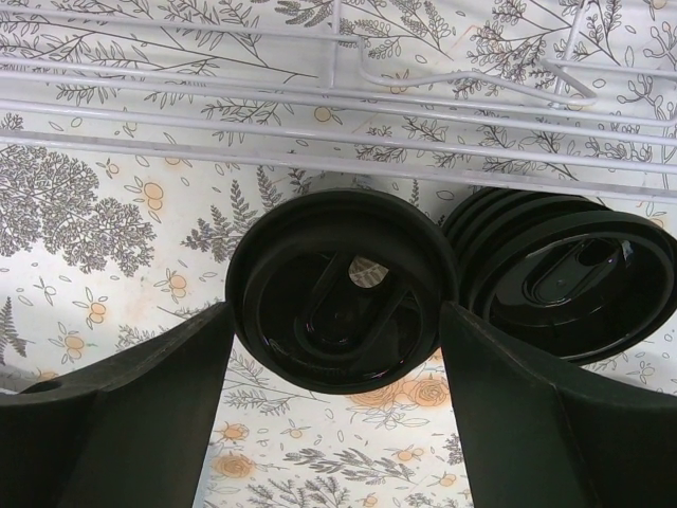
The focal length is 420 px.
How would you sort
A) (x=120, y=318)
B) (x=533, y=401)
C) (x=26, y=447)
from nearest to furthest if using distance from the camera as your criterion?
1. (x=26, y=447)
2. (x=533, y=401)
3. (x=120, y=318)

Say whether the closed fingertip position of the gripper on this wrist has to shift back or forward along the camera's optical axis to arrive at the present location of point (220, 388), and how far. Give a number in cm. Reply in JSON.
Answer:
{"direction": "back", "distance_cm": 1.8}

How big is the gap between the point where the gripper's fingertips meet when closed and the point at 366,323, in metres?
0.01

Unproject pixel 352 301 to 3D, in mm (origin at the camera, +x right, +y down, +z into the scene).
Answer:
(5, 16, 156)

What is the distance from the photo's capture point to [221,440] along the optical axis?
32.5 cm

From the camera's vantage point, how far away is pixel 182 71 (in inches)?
8.45

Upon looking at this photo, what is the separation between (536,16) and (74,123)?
9.76 inches

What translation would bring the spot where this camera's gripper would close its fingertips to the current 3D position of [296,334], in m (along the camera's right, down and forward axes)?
(-0.015, 0.010, 0.009)

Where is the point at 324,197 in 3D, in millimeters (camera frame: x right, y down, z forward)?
(-5, -21, 140)

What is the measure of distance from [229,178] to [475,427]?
0.19 meters

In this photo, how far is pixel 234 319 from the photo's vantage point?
0.15 metres

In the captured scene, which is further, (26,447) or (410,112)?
(410,112)

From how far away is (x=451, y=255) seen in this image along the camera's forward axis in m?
0.15

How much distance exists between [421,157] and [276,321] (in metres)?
0.13

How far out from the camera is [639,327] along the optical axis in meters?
0.19

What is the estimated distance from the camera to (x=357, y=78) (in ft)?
0.71

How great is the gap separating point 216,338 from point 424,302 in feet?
0.23

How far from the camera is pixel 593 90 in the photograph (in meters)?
0.22

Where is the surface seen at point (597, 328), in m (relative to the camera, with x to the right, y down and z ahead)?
(0.126, 0.034, 0.201)

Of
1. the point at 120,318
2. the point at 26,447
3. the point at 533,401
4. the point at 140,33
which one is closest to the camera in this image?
the point at 26,447

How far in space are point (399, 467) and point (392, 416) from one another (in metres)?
0.06

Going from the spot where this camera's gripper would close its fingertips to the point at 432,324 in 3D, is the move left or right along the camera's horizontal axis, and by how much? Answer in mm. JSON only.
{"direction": "right", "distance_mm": 35}

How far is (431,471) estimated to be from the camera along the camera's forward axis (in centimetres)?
33.8

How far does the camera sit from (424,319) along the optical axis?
14.9cm

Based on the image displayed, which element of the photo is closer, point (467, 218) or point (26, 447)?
point (26, 447)

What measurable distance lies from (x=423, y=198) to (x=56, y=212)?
0.719 ft

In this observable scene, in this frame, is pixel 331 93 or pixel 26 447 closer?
pixel 26 447
